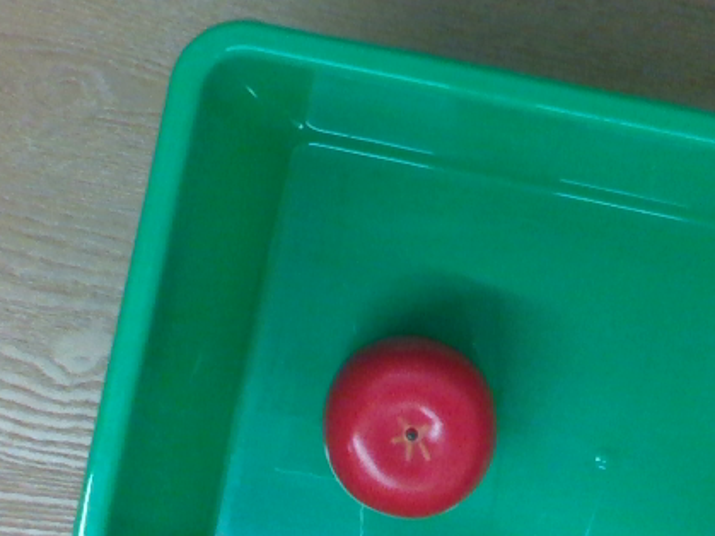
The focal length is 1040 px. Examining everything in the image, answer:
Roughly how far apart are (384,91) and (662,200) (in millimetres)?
169

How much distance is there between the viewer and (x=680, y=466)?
489mm

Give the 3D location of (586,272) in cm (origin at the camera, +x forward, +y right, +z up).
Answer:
(48.3, 10.6, -0.2)

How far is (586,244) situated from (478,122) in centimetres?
12.1

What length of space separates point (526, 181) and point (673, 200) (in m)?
0.065

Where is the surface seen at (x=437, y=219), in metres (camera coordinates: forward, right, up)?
(0.485, 0.037, 0.023)

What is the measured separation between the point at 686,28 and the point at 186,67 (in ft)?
0.802

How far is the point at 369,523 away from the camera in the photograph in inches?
19.68

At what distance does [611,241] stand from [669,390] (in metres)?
0.074

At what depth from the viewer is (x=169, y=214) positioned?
36.0 centimetres

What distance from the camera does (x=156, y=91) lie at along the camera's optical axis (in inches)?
19.42

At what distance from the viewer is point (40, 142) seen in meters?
0.499

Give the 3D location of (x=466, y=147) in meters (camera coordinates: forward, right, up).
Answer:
(0.449, 0.047, 0.052)

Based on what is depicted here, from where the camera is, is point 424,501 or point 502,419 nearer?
point 424,501

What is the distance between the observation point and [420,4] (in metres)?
0.482

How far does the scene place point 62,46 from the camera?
494 millimetres

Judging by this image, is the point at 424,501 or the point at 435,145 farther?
the point at 435,145

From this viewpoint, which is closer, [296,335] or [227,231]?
[227,231]

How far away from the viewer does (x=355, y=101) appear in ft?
1.329

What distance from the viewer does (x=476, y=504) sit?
496mm

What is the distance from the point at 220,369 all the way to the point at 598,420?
17.6cm
